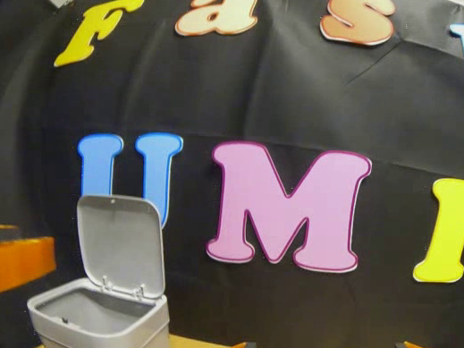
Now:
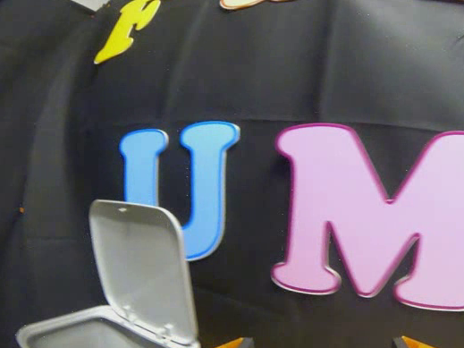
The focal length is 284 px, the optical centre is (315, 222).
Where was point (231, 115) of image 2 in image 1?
[177, 129]
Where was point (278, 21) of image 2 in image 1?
[221, 51]
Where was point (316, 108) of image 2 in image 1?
[241, 129]
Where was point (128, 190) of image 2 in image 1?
[84, 184]
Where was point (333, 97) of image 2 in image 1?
[255, 122]
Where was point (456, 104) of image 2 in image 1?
[338, 130]
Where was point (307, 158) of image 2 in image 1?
[233, 166]
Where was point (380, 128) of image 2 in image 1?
[284, 147]
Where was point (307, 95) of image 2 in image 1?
[236, 117]
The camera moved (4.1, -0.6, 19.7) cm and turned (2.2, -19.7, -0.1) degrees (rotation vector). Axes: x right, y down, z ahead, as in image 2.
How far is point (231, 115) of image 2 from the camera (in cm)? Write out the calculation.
Match in image 1: (177, 129)
Lens distortion: too large to triangulate
Depth by eye: about 44.6 cm
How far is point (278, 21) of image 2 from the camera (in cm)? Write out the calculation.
Match in image 1: (221, 51)
Lens distortion: too large to triangulate
Depth by eye: about 41.0 cm
